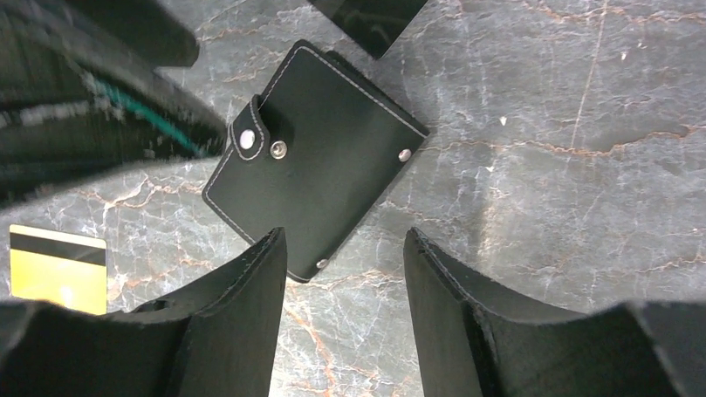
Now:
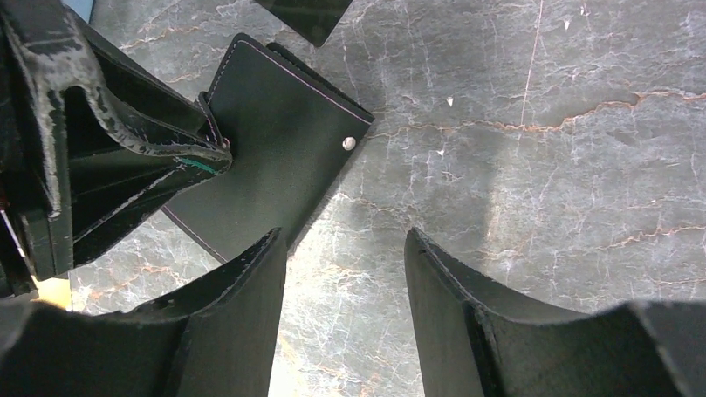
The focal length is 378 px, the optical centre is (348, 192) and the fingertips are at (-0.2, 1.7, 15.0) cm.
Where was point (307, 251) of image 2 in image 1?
[350, 255]
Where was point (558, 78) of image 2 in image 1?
[610, 106]
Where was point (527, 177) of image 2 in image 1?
[573, 198]
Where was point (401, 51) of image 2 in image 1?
[459, 68]
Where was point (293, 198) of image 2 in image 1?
[343, 203]
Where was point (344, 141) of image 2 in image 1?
[400, 153]
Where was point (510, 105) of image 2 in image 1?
[562, 128]
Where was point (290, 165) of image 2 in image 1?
[342, 171]
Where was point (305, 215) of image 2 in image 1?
[352, 221]
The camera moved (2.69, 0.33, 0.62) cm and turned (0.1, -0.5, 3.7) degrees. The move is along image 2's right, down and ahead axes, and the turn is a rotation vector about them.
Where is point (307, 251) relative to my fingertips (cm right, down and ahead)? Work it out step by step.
In image 1: (350, 255)
Lens distortion: small
Corrected for the turn = (350, 255) rotated by (-0.1, 0.5, -3.7) degrees = (357, 255)
Shift in x = 357 - 307 = 50 px
Pixels from centre = 357 - 348 = 9 px
Depth = (focal length * move right - pixels from centre * move ahead) / shift = (378 * 2.69 - 9 * 0.62) / 50 = (1016.82 - 5.58) / 50 = 1011.24 / 50 = 20.2 cm
Right of the camera = (x - centre x) * depth / focal length = (307 - 348) * 20.2 / 378 = -2.2 cm
Down from the camera = (y - centre y) * depth / focal length = (251 - 192) * 20.2 / 378 = 3.2 cm
Offset = (right, down, depth) - fingertips = (-2.2, 3.2, 20.2) - (-0.2, 1.7, 15.0) = (-2.0, 1.5, 5.2) cm
Would closing now pinch that exact spot? no
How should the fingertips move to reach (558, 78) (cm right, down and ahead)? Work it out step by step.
In image 1: (610, 106)
Lens distortion: small
Corrected for the turn = (610, 106) rotated by (-0.1, 0.5, -3.7) degrees = (609, 89)
Shift in x = 609 - 558 = 51 px
Pixels from centre = 609 - 348 = 261 px
Depth = (focal length * move right - pixels from centre * move ahead) / shift = (378 * 2.69 - 261 * 0.62) / 51 = (1016.82 - 161.82) / 51 = 855 / 51 = 16.8 cm
Right of the camera = (x - centre x) * depth / focal length = (558 - 348) * 16.8 / 378 = 9.3 cm
Down from the camera = (y - centre y) * depth / focal length = (78 - 192) * 16.8 / 378 = -5.1 cm
Offset = (right, down, depth) - fingertips = (9.3, -5.1, 16.8) - (-0.2, 1.7, 15.0) = (9.5, -6.8, 1.8) cm
Would closing now pinch that exact spot? no
